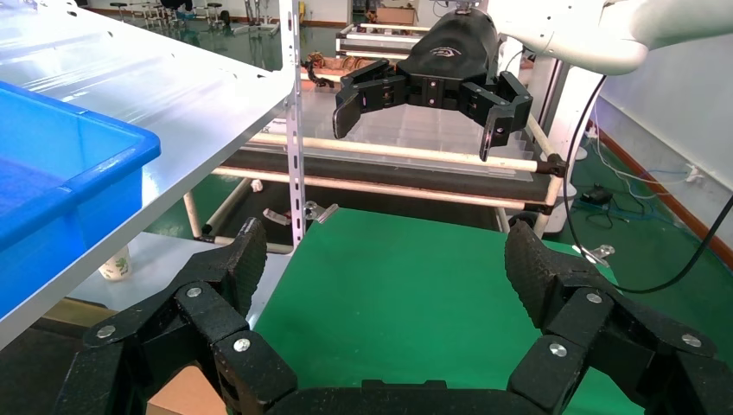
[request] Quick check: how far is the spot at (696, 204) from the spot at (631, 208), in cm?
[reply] About 33.9 cm
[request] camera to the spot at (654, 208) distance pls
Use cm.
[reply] About 256.6 cm
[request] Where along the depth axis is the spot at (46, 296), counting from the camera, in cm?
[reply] About 23.6 cm
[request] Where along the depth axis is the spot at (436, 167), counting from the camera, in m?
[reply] About 1.070 m
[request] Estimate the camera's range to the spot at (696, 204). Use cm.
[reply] About 236.8 cm
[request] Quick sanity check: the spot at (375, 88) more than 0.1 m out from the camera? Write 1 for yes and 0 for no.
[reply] 1
